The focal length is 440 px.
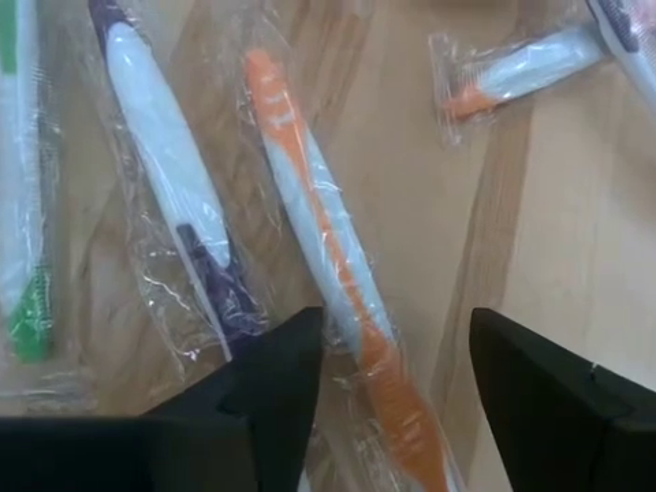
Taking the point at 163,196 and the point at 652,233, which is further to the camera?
the point at 652,233

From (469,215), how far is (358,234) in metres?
0.033

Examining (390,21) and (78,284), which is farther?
(390,21)

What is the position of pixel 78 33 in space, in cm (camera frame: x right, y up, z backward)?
(-6.0, 5.1, -11.0)

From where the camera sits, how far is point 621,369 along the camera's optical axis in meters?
0.122

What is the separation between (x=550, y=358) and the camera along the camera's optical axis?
74mm

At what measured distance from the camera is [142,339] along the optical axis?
10.2 cm

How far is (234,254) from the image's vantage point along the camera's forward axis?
0.345 ft

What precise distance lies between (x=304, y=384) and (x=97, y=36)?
93 mm

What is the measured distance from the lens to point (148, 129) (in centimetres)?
10.3

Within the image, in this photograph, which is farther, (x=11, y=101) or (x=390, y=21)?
(x=390, y=21)

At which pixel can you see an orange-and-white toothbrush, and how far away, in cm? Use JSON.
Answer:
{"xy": [328, 258], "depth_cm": 10.7}

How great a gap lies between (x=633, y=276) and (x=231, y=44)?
0.134 meters

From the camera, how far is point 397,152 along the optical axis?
120 millimetres

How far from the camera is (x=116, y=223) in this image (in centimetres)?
10.5

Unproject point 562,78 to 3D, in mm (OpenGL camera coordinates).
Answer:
(72, 52, -131)

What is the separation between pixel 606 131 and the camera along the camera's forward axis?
0.438ft

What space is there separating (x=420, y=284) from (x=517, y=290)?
0.095ft
